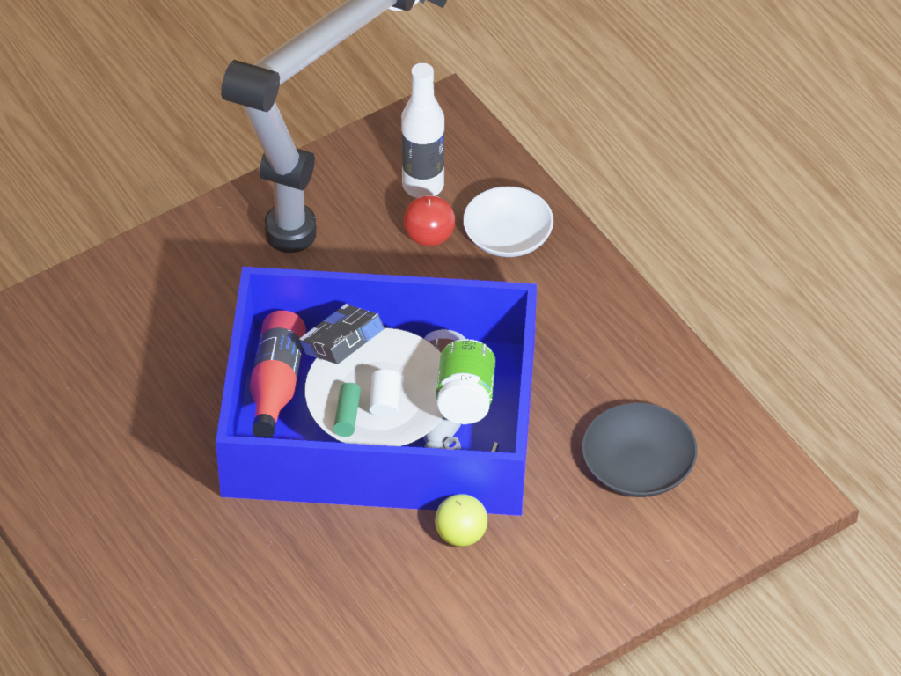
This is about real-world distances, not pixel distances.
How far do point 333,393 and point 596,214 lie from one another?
1.35 m

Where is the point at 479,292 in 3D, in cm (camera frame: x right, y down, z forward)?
(3.9, -6.1, 431.5)

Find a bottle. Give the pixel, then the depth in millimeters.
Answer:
(275,369), 4247 millimeters

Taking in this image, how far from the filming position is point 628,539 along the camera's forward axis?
4.19 m

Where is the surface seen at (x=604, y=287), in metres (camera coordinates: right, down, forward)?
(0.215, -0.071, 4.463)

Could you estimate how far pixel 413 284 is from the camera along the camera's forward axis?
4.31 meters

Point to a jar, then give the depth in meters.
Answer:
(465, 381), 4.155 meters

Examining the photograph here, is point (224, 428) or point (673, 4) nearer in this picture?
point (224, 428)

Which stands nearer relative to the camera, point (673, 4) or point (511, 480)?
point (511, 480)

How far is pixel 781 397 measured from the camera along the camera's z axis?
5.27 meters

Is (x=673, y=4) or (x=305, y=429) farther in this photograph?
(x=673, y=4)

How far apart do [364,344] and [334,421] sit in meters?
0.15

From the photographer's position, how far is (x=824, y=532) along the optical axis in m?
4.21

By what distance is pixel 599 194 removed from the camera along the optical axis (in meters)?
5.55

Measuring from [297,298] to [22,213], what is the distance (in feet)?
4.23

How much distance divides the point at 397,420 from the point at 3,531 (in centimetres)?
53.8

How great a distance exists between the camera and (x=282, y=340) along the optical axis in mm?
4301

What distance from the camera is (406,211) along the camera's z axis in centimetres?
448.4

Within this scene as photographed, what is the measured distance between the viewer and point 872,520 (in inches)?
201.11
